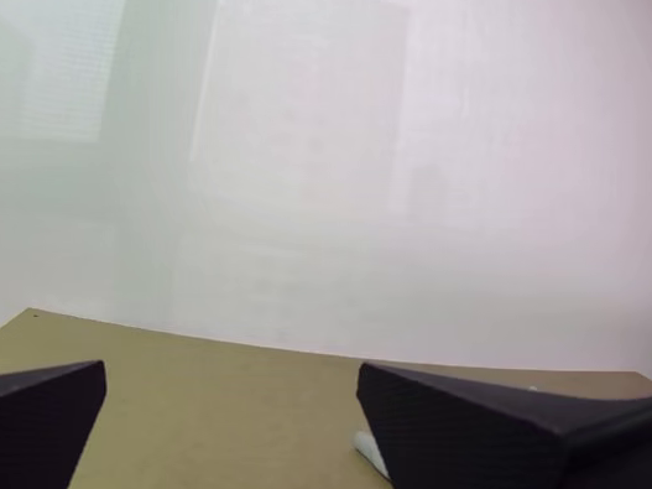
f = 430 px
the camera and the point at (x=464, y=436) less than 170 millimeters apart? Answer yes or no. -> yes
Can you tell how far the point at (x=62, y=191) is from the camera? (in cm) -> That's 48 centimeters.
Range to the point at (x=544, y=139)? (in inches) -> Close to 26 inches.
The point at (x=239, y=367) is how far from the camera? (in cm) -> 49 centimeters from the camera.
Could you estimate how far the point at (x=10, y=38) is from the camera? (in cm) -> Roughly 43 centimeters from the viewpoint.
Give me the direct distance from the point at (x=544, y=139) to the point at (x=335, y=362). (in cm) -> I get 52 centimeters.
